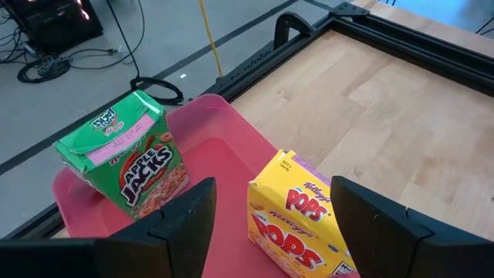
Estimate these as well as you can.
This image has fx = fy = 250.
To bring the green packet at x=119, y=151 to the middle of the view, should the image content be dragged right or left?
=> right
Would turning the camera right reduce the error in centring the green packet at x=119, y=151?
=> no
